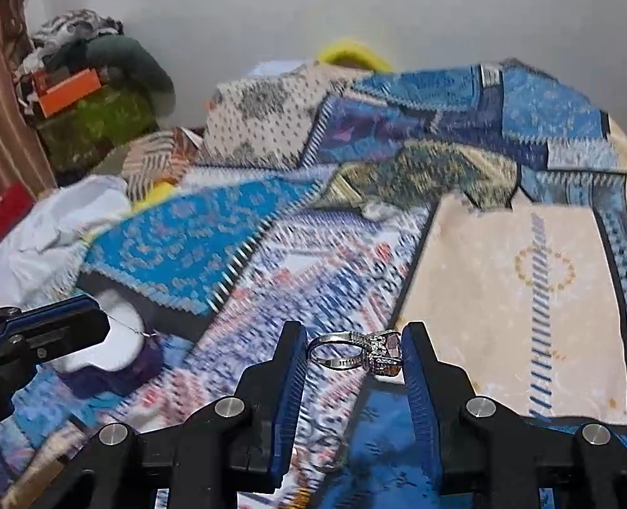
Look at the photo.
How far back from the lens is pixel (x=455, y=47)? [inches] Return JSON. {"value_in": 48}
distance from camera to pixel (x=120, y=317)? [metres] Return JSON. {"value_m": 0.32}
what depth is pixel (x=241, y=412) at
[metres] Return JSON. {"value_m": 0.08}
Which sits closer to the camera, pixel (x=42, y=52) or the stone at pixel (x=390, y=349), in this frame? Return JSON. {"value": "stone at pixel (x=390, y=349)"}
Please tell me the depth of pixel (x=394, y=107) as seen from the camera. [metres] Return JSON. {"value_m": 0.68}
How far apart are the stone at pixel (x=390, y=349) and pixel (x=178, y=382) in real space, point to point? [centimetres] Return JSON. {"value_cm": 16}
